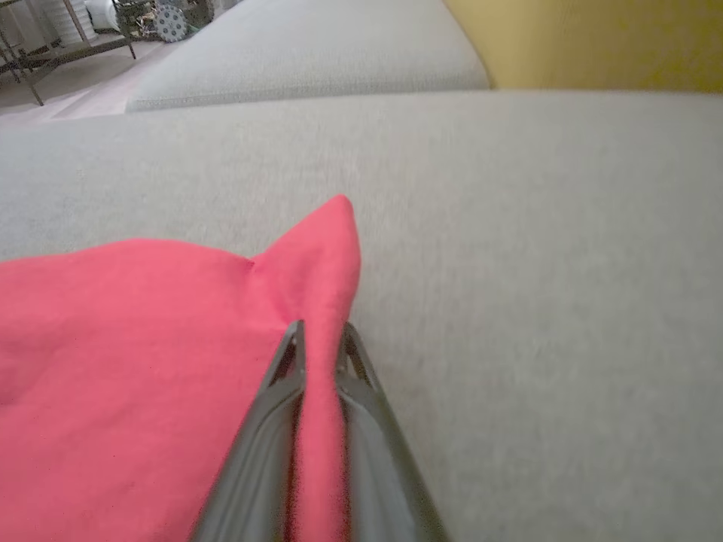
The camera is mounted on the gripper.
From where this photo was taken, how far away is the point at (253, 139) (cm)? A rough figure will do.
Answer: 28 cm.
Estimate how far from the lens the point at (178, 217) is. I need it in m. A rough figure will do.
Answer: 0.21 m.
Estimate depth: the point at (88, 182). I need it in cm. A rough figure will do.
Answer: 25 cm.
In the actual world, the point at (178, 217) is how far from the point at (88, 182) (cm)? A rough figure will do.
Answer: 10 cm.
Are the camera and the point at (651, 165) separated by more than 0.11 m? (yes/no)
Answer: Yes.
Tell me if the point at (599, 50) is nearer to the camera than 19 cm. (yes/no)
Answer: No.
